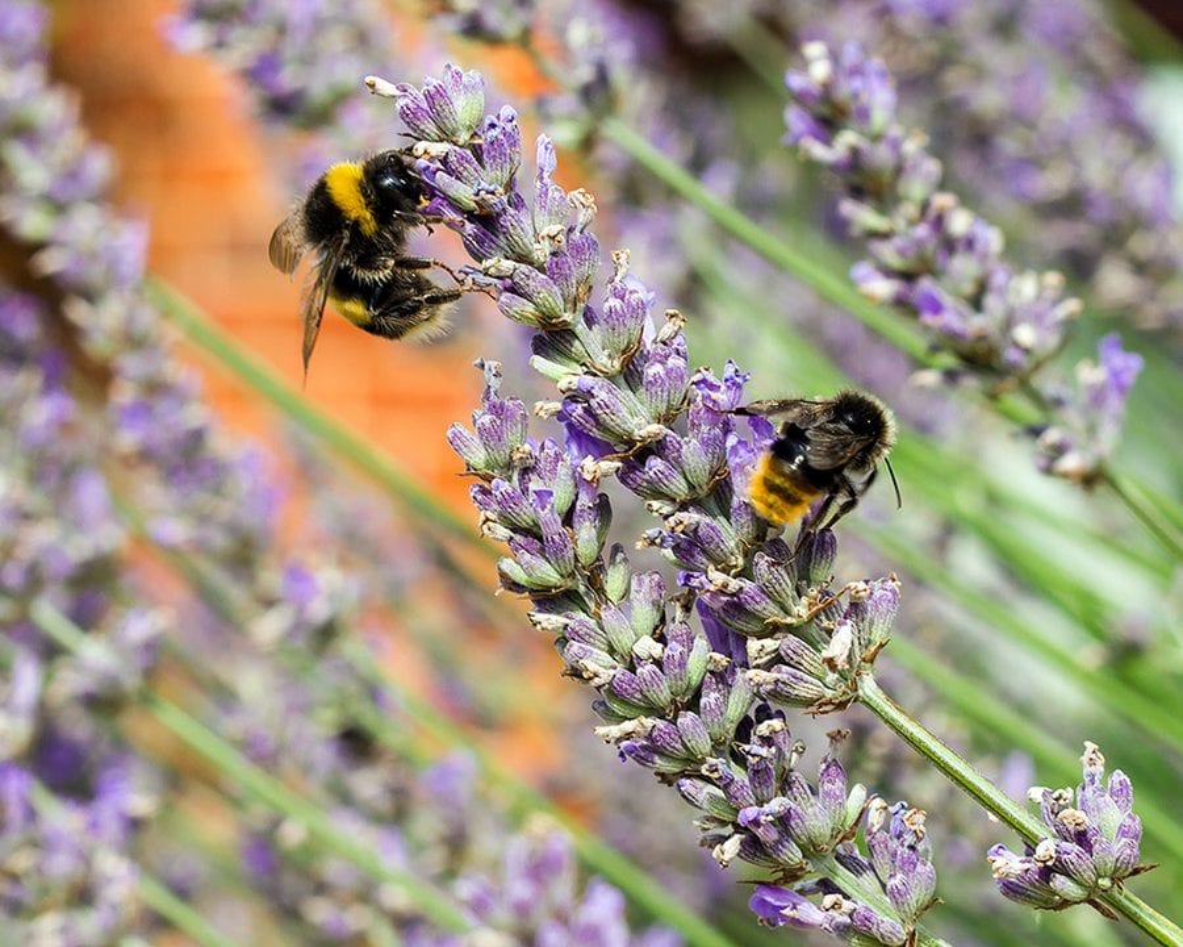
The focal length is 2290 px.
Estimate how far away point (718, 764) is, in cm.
14.4
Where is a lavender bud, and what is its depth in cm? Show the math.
Pixel: (1075, 842)
Edge pixels: (1020, 902), (1129, 784)
Span in the image = √((1129 - 1020)² + (902 - 784)²) = 161 px
True span ≈ 1.0 cm
Depth = focal length × true span / span in the image = 2290 × 1.0 / 161 = 14.2 cm
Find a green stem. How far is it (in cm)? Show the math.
Pixel: (266, 784)
Edge pixels: (29, 607), (467, 930)
Span in the image = √((467 - 29)² + (930 - 607)²) = 544 px
True span ≈ 5.1 cm
Depth = focal length × true span / span in the image = 2290 × 5.1 / 544 = 21.5 cm
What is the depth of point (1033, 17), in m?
0.26
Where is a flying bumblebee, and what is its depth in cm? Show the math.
Pixel: (363, 250)
Edge pixels: (339, 163), (387, 337)
Span in the image = √((387 - 339)² + (337 - 163)²) = 180 px
True span ≈ 1.5 cm
Depth = focal length × true span / span in the image = 2290 × 1.5 / 180 = 19.1 cm
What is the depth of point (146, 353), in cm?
24.7
